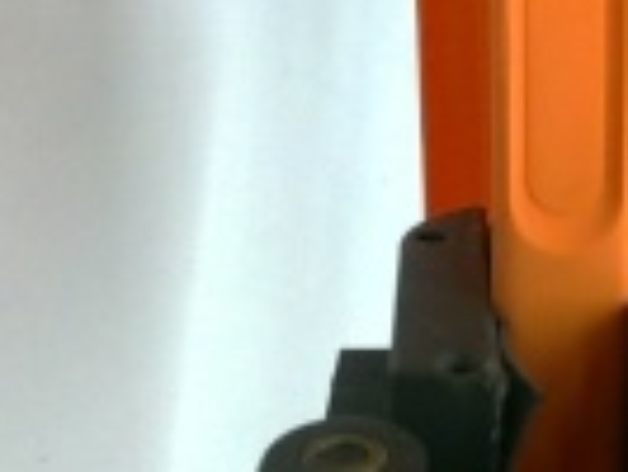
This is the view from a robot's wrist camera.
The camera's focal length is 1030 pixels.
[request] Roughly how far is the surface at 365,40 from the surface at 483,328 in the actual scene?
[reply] 8.3 inches
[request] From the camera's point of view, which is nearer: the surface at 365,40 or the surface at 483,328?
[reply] The surface at 483,328
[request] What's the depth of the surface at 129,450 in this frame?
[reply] 8.1 inches
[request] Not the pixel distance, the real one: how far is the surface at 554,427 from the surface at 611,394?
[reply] 0.2 inches
